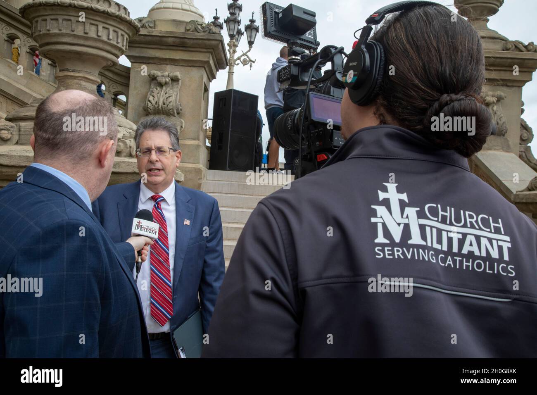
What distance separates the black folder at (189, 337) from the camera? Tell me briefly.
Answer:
Roughly 2.64 meters.
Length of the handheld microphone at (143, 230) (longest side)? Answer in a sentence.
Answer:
It comes to about 0.23 meters.
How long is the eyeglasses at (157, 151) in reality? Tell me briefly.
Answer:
Probably 0.16 meters.
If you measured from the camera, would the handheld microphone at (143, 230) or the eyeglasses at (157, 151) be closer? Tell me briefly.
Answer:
Going with the handheld microphone.
